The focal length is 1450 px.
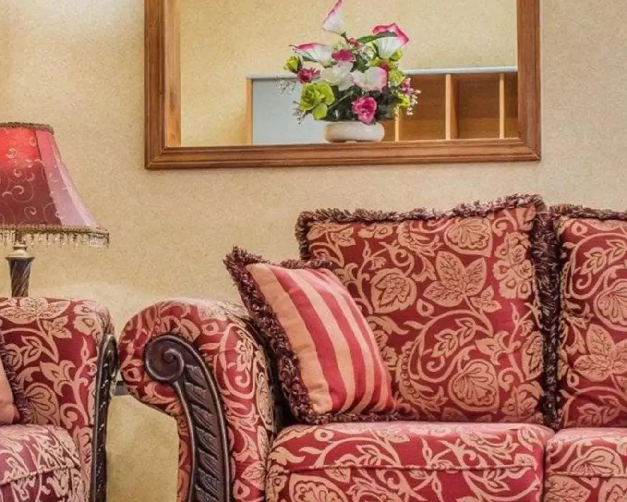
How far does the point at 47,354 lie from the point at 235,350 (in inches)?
16.2

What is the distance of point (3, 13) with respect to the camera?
4.21 m

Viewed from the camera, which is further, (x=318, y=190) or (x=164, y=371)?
(x=318, y=190)

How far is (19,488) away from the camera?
8.83 feet

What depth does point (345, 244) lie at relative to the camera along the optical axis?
12.0 ft

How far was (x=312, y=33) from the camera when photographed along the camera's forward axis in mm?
7409

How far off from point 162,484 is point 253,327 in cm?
95

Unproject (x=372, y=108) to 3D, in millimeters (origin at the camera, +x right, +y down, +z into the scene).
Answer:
(160, -390, 4015)

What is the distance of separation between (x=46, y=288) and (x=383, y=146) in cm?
104

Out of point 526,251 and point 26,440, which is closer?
point 26,440

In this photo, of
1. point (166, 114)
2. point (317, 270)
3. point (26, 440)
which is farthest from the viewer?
point (166, 114)

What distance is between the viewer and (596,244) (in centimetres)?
358

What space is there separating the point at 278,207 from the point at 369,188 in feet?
0.85

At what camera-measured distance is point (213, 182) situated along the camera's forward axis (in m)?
4.09

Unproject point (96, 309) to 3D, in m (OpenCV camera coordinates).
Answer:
(-0.48, 0.13, 3.19)

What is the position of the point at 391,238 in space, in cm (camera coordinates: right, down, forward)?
(19, -3, 365)

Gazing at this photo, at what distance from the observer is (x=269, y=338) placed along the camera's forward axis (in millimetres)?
3242

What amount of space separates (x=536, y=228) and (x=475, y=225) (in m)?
0.15

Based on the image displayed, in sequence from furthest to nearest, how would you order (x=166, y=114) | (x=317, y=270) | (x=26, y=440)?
(x=166, y=114) → (x=317, y=270) → (x=26, y=440)

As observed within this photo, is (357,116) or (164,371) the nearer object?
(164,371)

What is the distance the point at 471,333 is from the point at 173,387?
835mm

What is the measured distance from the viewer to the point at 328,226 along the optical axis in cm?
370

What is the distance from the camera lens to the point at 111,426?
4.10 m
